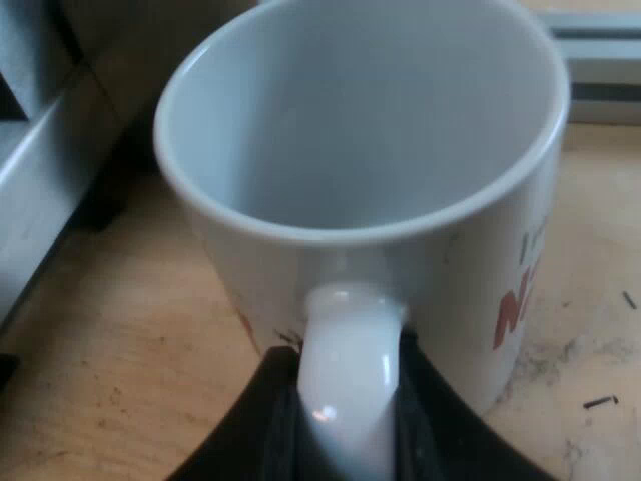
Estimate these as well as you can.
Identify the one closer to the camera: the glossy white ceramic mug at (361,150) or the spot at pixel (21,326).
the glossy white ceramic mug at (361,150)
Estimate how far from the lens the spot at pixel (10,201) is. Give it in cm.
21.2 centimeters
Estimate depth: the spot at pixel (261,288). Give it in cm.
11.7 centimeters
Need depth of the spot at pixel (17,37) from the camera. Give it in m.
0.211 meters
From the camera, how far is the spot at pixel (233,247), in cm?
11.3 centimeters
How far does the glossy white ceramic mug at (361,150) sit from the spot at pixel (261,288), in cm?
6.9 centimeters
